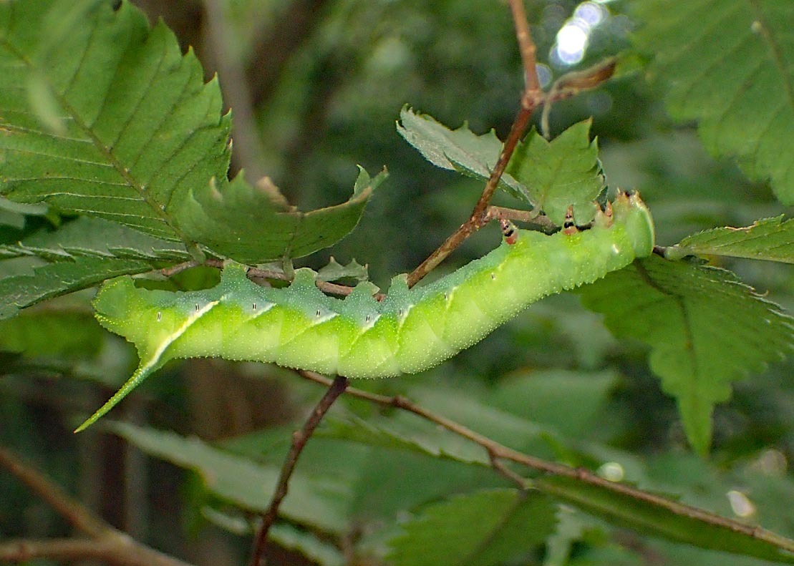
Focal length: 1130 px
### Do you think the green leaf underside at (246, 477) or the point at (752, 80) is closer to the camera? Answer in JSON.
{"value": "point at (752, 80)"}

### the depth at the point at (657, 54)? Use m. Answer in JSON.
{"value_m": 0.122}

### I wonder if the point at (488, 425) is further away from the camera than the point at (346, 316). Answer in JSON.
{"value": true}

